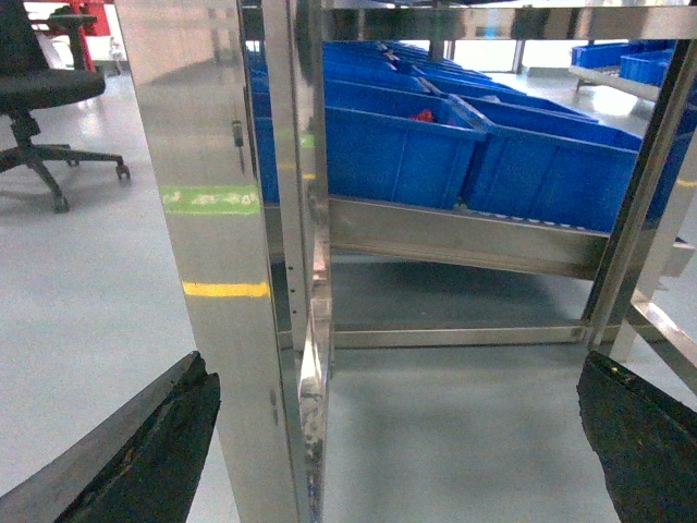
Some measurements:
Operator: Looking at this photo, what's the depth of the spot at (386, 472), in inches? Round it. Say it as you would aloud.
Robot: twenty-eight inches
Operator: Distance of the spot at (142, 491) from camera < 5 inches?
Robot: yes
Operator: What's the distance from my viewpoint to the spot at (625, 213), in inches? Round it. Say it as you would aloud.
Robot: thirty-one inches
